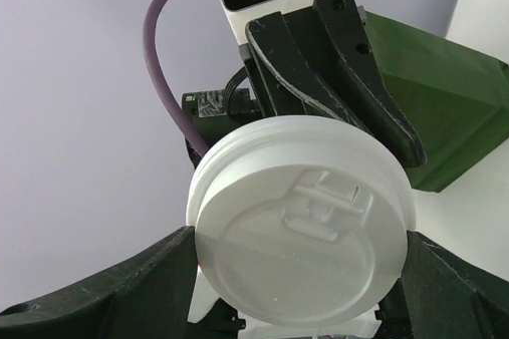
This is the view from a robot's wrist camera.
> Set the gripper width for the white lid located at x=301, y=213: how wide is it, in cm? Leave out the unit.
8.1
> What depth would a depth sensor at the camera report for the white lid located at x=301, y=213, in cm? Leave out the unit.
13.1
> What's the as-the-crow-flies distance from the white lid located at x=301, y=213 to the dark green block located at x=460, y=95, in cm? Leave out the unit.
42.6
